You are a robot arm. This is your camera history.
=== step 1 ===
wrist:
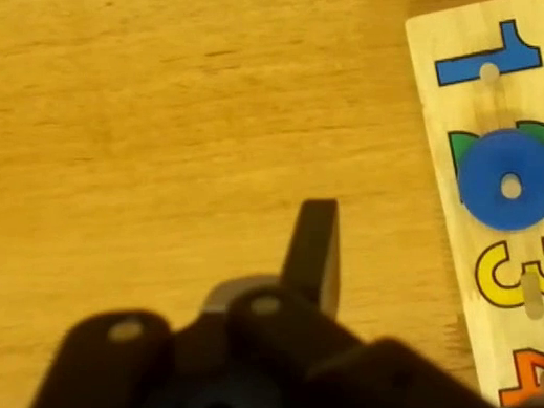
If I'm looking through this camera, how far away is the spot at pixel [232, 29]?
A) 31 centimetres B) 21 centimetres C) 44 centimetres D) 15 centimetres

A)

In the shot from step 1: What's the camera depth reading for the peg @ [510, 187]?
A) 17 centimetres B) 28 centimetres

B)

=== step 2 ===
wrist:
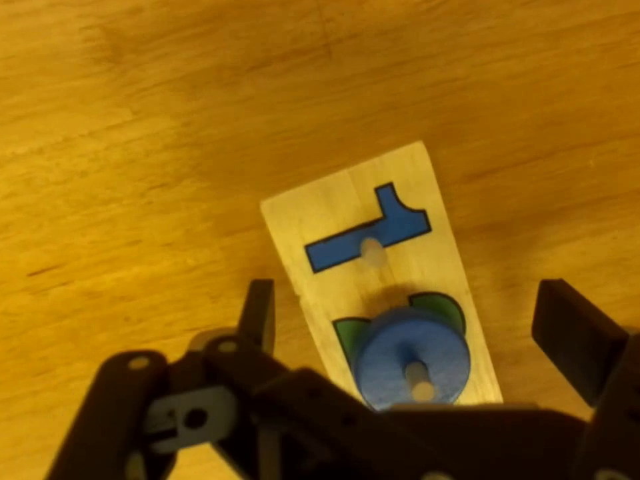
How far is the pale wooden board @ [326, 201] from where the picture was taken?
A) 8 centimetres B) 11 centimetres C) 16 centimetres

C)

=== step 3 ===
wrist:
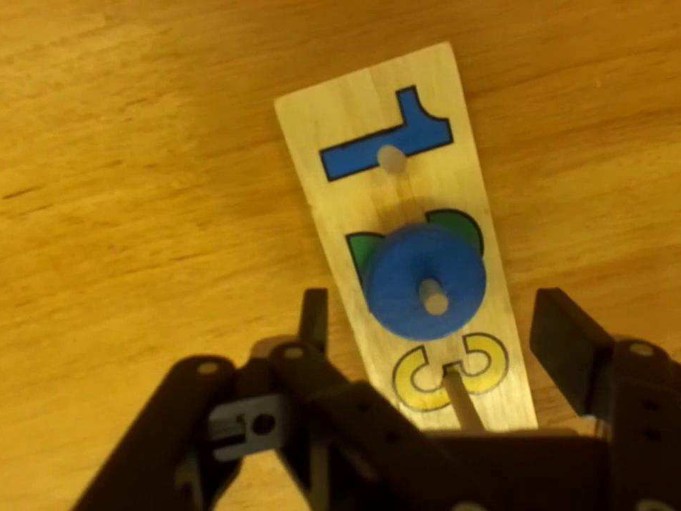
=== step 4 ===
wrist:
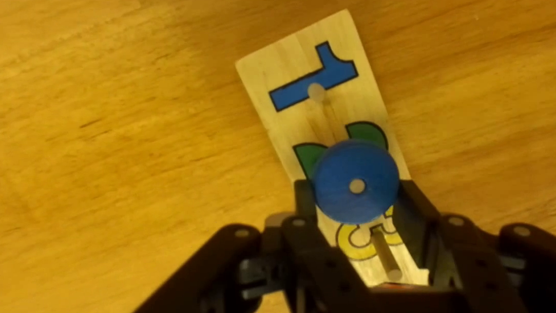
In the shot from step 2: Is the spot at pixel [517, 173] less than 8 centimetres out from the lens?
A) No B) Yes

A)

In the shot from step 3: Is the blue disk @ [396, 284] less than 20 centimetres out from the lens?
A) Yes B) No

A)

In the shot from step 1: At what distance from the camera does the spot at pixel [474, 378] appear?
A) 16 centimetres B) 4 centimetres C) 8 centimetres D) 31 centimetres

D)

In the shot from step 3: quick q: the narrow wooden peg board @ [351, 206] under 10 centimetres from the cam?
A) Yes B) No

B)

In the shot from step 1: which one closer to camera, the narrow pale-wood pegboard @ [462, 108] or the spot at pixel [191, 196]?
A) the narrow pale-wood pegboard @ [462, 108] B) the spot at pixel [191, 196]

A)

